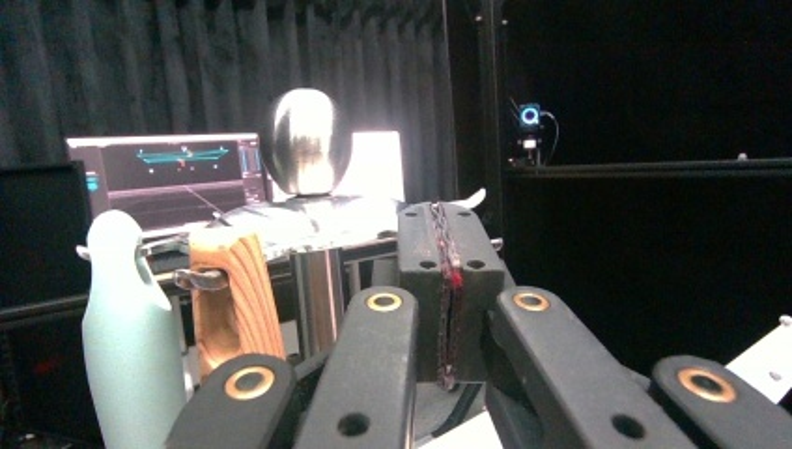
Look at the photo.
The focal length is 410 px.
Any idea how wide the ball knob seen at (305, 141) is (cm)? Somewhere near 2.5 cm.
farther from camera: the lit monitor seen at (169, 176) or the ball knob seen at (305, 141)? The lit monitor is farther.
